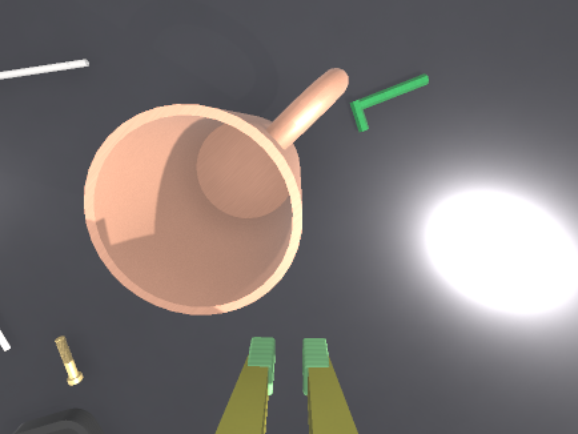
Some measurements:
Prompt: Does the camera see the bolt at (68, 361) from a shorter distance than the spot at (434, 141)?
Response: No.

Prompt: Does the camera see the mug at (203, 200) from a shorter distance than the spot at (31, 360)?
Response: Yes.

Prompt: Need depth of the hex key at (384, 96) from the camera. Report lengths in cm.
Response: 18.5 cm.

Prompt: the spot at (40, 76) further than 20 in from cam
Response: No.

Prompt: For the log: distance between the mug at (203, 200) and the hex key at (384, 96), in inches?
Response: 4.9 in.

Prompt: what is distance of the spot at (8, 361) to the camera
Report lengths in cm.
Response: 25.0 cm.

